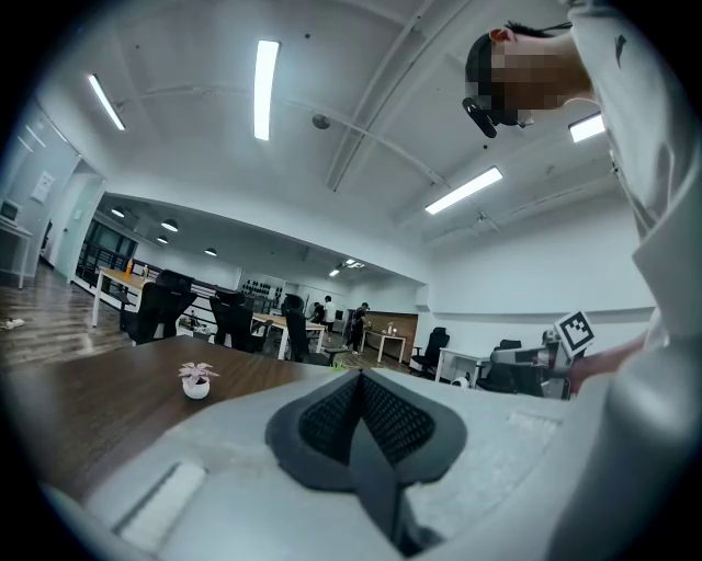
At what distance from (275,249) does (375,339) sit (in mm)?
4258

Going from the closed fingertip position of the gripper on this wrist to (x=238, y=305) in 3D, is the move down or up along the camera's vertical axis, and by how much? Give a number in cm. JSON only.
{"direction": "down", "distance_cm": 15.2}

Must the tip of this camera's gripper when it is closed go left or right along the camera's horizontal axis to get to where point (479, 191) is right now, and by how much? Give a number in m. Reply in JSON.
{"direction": "right", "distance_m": 1.951}

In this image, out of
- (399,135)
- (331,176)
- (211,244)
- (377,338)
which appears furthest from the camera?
(377,338)

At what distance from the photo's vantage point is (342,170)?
2.454m

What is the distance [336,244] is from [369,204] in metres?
1.222

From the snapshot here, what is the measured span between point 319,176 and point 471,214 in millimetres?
2939

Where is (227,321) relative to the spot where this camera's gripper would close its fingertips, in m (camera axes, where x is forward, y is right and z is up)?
(1.271, -1.264, -0.327)

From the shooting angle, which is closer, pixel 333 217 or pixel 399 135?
pixel 399 135

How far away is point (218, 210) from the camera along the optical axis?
2181 millimetres

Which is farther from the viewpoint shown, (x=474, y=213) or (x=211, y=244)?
(x=211, y=244)

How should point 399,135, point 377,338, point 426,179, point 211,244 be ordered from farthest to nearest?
point 377,338, point 211,244, point 426,179, point 399,135

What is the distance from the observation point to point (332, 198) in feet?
9.777

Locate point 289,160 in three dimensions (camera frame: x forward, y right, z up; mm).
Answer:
(2469, -1181, 2239)

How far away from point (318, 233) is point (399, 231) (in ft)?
5.923

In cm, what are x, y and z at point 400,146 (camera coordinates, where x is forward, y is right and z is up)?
(189.6, 66.4, 195.6)

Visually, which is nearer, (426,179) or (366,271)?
(426,179)

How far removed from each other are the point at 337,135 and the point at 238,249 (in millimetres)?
3644

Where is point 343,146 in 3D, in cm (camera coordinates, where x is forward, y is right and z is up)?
(206.1, -15.5, 207.7)

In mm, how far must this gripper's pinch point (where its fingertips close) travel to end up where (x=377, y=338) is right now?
5614

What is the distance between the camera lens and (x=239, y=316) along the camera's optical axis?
4.549ft

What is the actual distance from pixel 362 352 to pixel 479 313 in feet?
11.257

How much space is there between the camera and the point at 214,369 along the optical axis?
39.8 centimetres

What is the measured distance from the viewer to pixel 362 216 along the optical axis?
3193 mm

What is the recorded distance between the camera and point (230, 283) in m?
3.762

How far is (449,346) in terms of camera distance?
2.964 m

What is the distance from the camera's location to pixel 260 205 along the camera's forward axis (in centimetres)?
247.0
